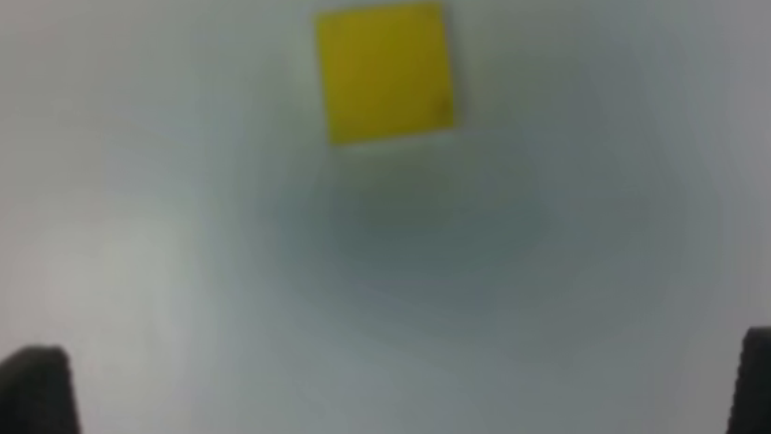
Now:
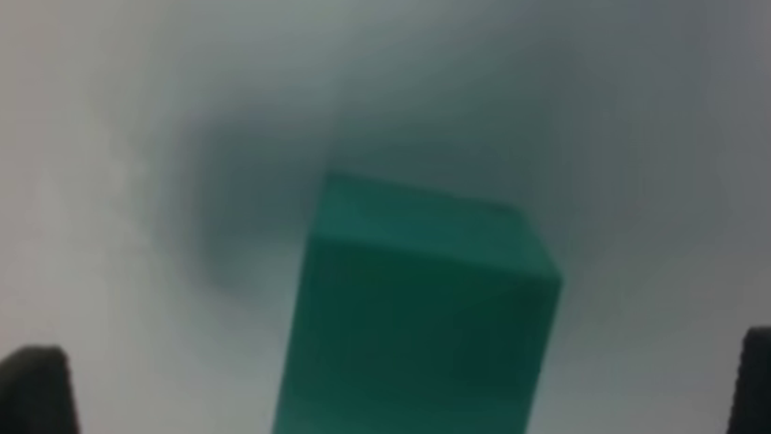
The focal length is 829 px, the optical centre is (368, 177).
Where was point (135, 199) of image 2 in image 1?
out of view
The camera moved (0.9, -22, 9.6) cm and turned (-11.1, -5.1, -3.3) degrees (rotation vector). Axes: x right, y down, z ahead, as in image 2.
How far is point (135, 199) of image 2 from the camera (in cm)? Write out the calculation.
Same point in image 1: out of view, so can't triangulate
Depth ≈ 17.2 cm
